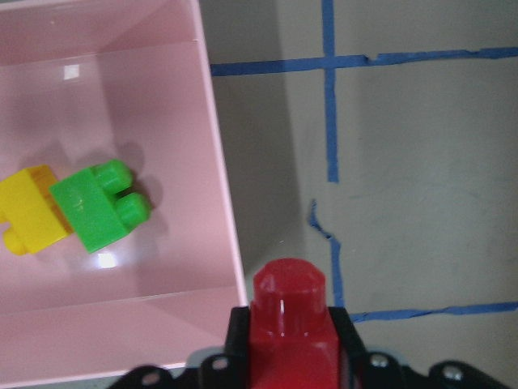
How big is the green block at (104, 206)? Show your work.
Actual size ≈ 6.2 cm
Edges: (83, 169), (122, 236)
Apparent size = √((122 − 83)² + (236 − 169)²) = 78 px
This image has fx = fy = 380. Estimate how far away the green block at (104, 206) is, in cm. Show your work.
Distance from the camera = focal length × actual size ÷ apparent size = 380 × 6.2 ÷ 78 = 30.2 cm
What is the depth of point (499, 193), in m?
0.346
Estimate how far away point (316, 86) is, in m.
0.326
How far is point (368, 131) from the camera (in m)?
0.333
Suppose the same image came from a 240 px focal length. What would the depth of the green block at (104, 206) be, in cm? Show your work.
Distance from the camera = focal length × actual size ÷ apparent size = 240 × 6.2 ÷ 78 = 19.1 cm
